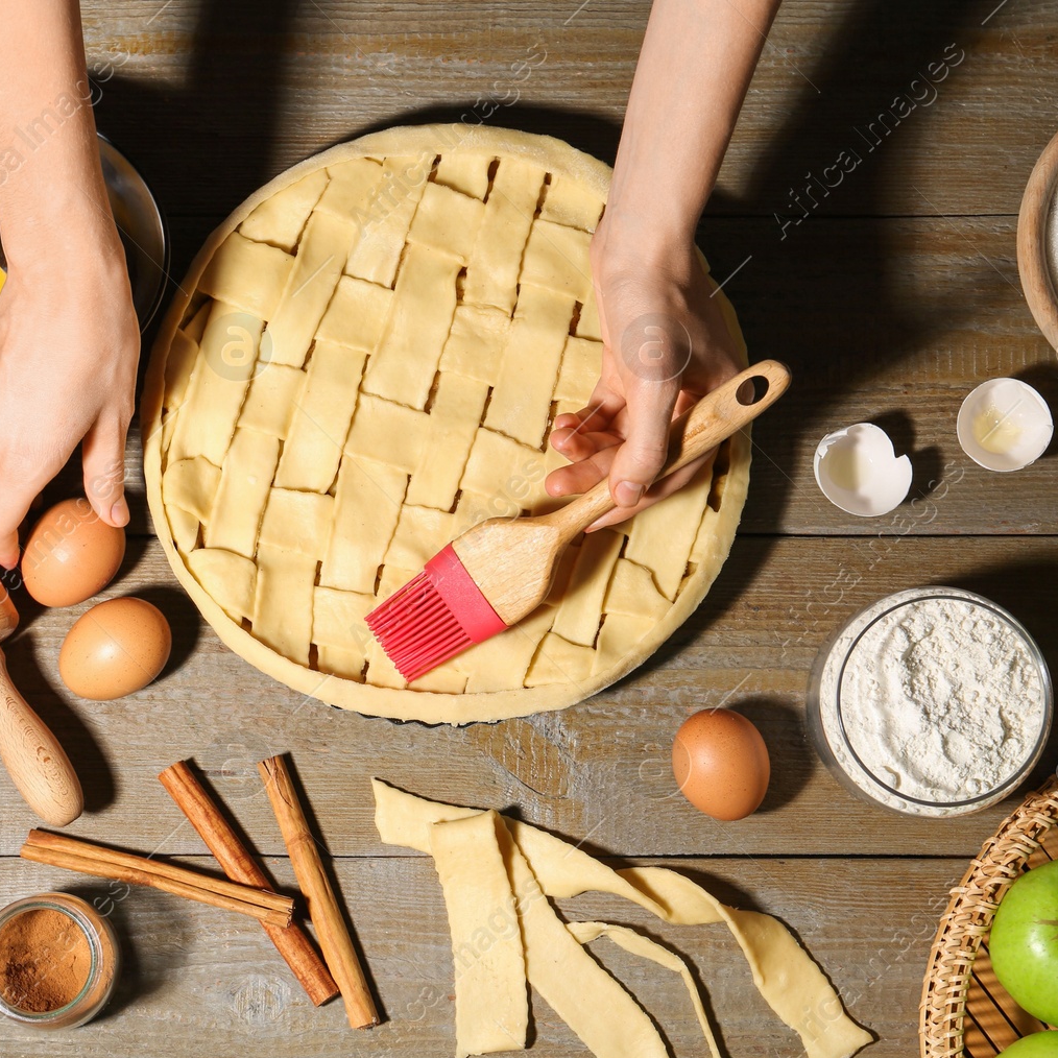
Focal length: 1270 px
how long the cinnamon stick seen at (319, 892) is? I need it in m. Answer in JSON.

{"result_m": 0.140}

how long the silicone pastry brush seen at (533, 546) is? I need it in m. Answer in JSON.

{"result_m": 0.209}

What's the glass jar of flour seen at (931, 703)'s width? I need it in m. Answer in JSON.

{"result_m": 0.111}

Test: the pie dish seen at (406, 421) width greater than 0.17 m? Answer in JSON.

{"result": true}

